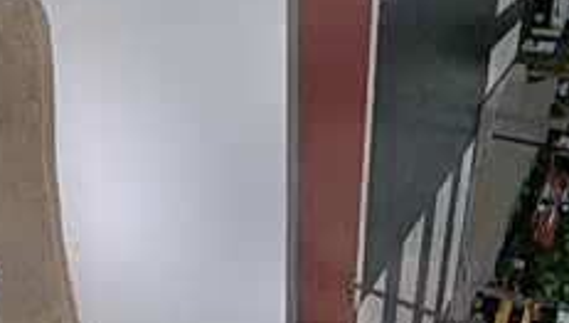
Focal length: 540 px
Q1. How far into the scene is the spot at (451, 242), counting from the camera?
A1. 621.9 centimetres

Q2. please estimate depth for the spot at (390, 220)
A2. 421.5 centimetres

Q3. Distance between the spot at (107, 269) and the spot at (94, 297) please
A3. 2.2 centimetres

